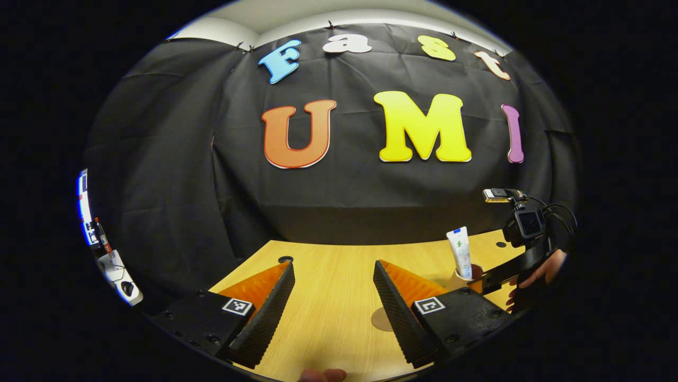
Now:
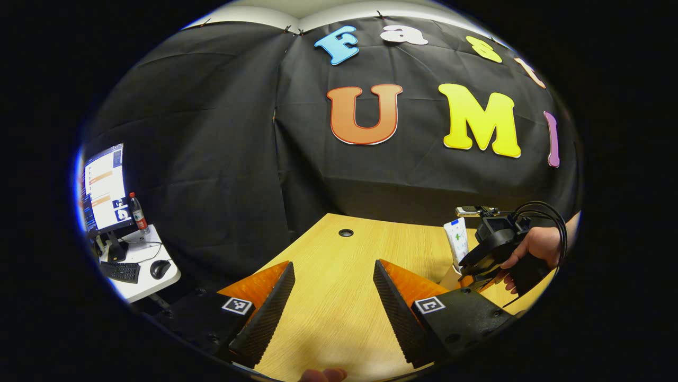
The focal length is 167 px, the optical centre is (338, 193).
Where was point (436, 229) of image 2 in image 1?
[385, 248]
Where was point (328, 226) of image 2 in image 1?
[269, 253]
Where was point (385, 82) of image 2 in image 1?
[319, 98]
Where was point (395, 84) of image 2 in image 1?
[329, 99]
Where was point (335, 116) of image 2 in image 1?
[268, 140]
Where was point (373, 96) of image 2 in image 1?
[306, 115]
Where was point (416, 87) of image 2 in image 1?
[351, 100]
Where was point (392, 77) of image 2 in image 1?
[327, 91]
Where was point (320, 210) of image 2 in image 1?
[262, 237]
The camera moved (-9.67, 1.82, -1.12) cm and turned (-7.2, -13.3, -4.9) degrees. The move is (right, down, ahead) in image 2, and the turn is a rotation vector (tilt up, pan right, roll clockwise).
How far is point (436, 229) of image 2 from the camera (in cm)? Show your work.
In image 1: (385, 248)
Lens distortion: too large to triangulate
Depth ≈ 49.6 cm
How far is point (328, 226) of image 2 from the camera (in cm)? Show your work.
In image 1: (269, 253)
Lens distortion: too large to triangulate
Depth ≈ 55.5 cm
